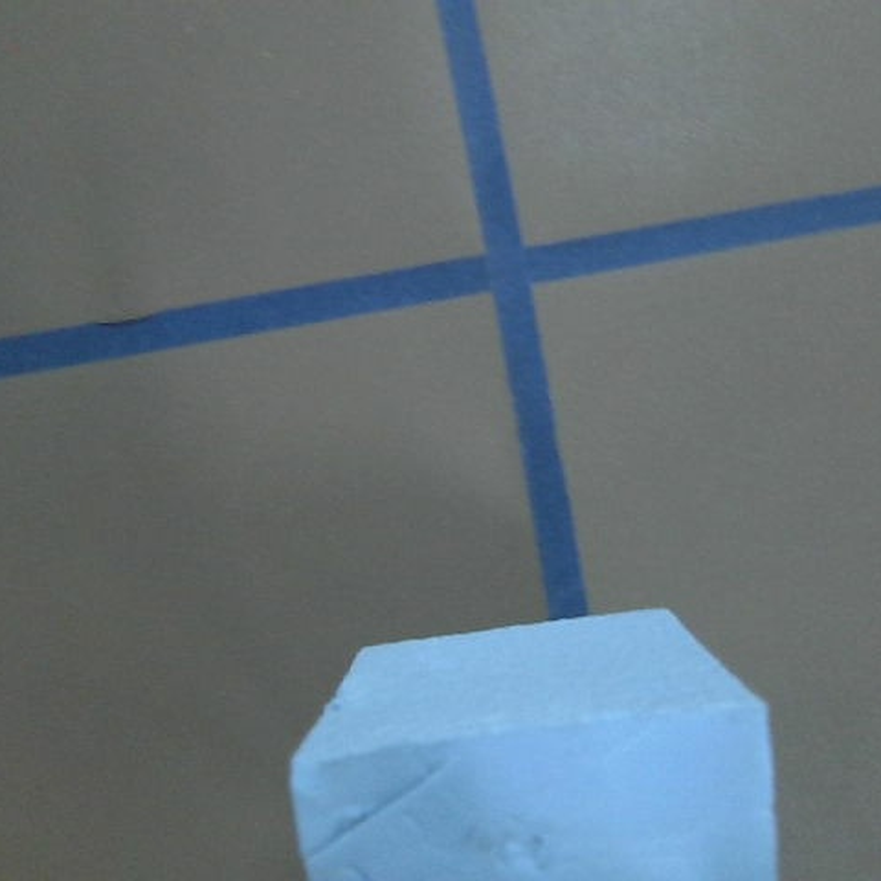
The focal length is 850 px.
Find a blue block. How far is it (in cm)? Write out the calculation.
Location: (582, 747)
Edge pixels: (301, 745), (769, 745)
Apparent size = 769 − 301 = 468 px
True size ≈ 5.8 cm
Depth = focal length × true size / apparent size = 850 × 5.8 / 468 = 10.5 cm
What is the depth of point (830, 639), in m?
0.214
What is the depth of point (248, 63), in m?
0.219
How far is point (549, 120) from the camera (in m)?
0.221
